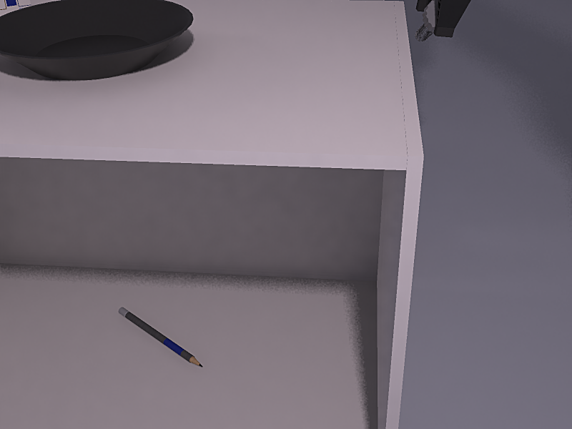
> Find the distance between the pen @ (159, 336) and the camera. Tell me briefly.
The pen @ (159, 336) sits about 0.694 meters away.
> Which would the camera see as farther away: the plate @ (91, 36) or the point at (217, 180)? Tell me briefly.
the point at (217, 180)
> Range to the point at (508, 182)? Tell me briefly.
The camera is 0.969 meters from the point at (508, 182).
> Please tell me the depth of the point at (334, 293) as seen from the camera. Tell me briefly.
The depth is 0.757 meters.
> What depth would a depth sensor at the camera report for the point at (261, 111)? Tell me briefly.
Roughly 0.420 meters.
